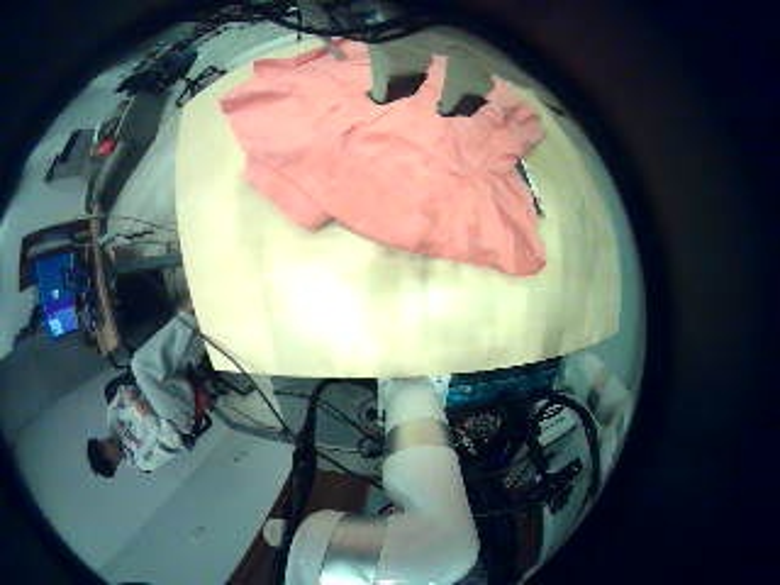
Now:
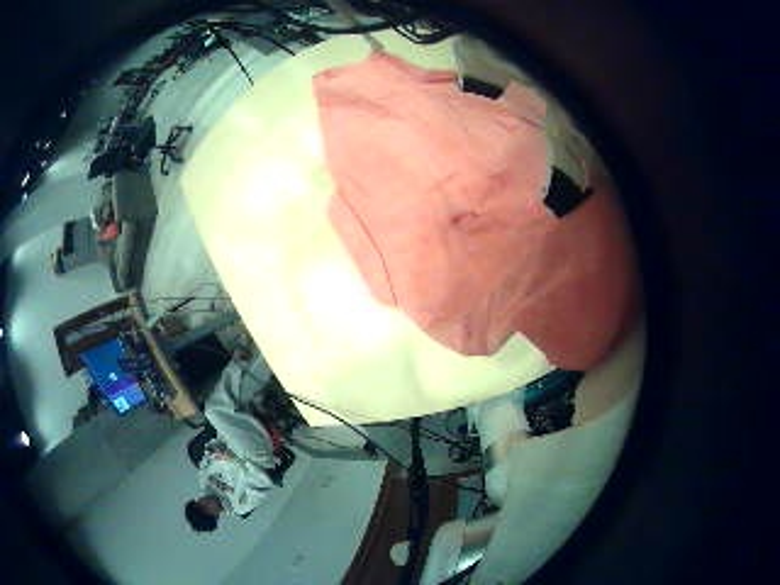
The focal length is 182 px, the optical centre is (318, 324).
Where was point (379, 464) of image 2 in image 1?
[293, 448]
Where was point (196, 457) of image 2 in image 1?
[110, 396]
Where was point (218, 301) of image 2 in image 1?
[175, 243]
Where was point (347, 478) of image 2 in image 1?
[260, 458]
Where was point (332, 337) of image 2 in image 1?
[252, 264]
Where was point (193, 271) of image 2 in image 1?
[163, 207]
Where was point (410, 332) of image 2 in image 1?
[327, 273]
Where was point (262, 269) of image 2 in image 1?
[212, 186]
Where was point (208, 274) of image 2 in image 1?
[174, 213]
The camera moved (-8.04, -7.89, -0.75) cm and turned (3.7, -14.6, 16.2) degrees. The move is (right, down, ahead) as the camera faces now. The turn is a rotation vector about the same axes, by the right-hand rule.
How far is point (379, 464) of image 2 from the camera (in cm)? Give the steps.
Same point in image 1: (293, 448)
Lens distortion: too large to triangulate
Depth ≈ 129.5 cm
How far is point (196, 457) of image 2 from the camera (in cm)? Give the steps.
Same point in image 1: (110, 396)
Lens distortion: too large to triangulate
Depth ≈ 108.8 cm
